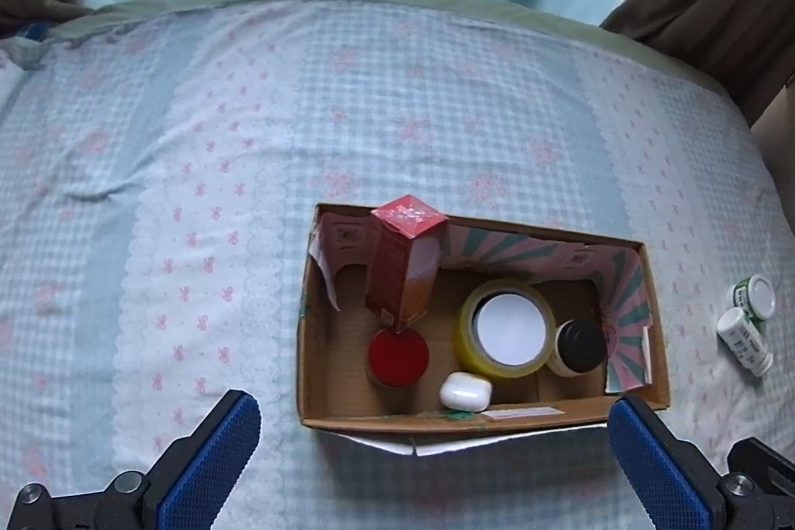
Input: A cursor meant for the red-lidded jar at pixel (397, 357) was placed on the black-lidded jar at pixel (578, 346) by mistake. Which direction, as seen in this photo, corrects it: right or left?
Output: Left
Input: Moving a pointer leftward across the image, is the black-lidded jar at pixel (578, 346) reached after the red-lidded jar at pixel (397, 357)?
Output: No
